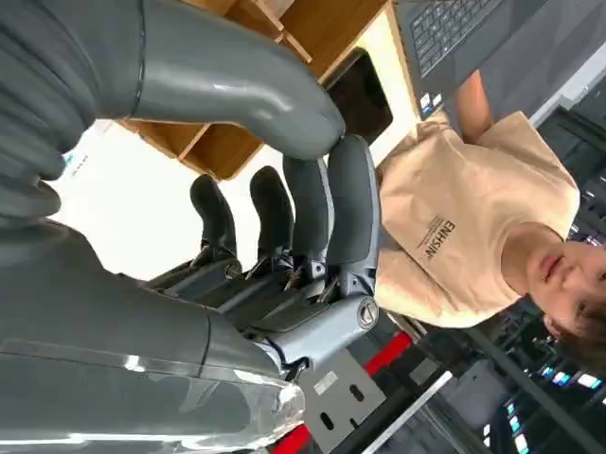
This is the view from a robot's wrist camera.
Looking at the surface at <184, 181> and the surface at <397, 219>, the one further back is the surface at <397, 219>.
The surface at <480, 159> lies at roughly 85.0 cm from the camera.
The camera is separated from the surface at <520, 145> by 86.8 cm.
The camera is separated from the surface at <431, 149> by 90.0 cm.
